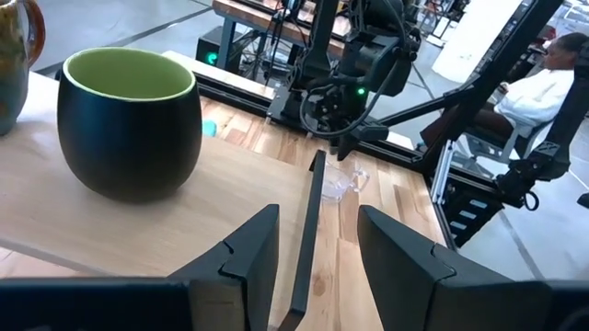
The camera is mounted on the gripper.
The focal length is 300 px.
Is the brown-tan glazed mug at pixel (21,47) positioned to the left or right of the gripper in this frame? Answer in a sentence.

The side of the gripper that the brown-tan glazed mug at pixel (21,47) is on is the left.

Is the dark green handled mug at pixel (130,118) positioned to the left or right of the gripper in this frame? Answer in a sentence.

The side of the gripper that the dark green handled mug at pixel (130,118) is on is the left.

Tell me the distance from the viewpoint to the dark green handled mug at pixel (130,118). Answer in a sentence.

The dark green handled mug at pixel (130,118) lies at roughly 0.196m from the camera.

If we only count the gripper's forward direction, how far is the brown-tan glazed mug at pixel (21,47) from the fingertips? Answer in a sentence.

In the pointing direction, the distance still to close between the jaws and the brown-tan glazed mug at pixel (21,47) is 0.162m.

